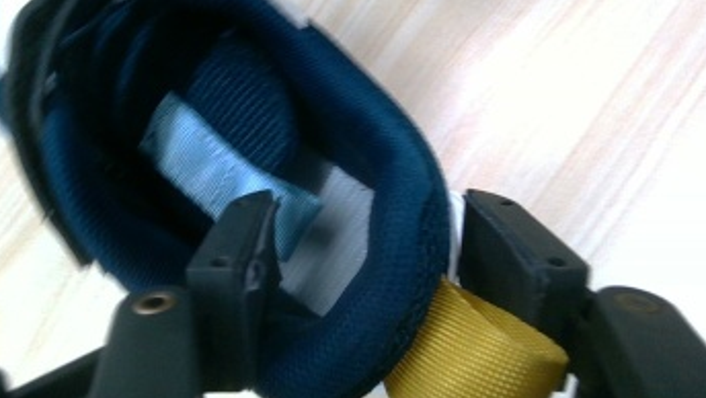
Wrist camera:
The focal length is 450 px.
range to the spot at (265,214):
9.2 cm
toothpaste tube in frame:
no
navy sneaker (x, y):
(230,156)
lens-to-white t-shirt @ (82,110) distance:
not found
